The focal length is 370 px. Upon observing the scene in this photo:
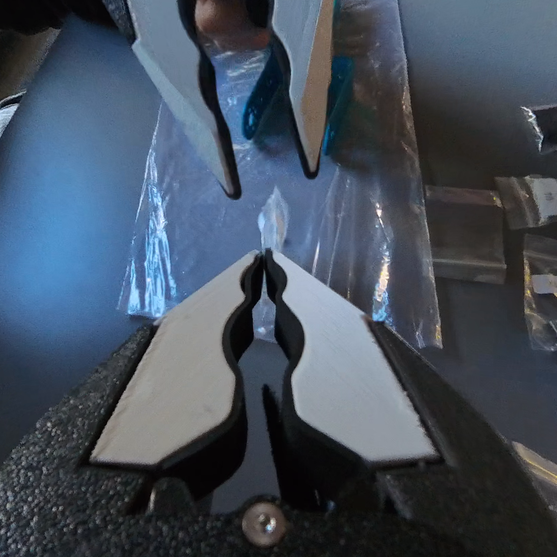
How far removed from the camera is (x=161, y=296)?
0.673ft

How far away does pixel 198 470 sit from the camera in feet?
0.218

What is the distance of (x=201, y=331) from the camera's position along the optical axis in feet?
0.299

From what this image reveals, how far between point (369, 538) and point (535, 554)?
24 millimetres

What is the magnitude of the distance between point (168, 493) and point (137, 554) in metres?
0.010

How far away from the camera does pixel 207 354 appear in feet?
0.277

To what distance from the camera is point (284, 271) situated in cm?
11.8

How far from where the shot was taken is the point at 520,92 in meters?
0.245

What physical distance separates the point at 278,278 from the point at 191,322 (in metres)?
0.036

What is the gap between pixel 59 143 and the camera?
0.266 meters

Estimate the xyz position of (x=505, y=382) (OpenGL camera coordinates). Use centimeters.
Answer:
(10.4, -4.9, -17.0)

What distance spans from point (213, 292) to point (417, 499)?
71 millimetres

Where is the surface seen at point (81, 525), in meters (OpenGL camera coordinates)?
(-0.030, -0.037, -0.053)

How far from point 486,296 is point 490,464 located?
0.476 ft

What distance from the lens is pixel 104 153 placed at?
25.7 centimetres

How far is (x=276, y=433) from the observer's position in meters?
0.169

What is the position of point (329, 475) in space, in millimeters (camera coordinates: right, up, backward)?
(9, -38, -69)

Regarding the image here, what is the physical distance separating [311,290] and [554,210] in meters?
0.164
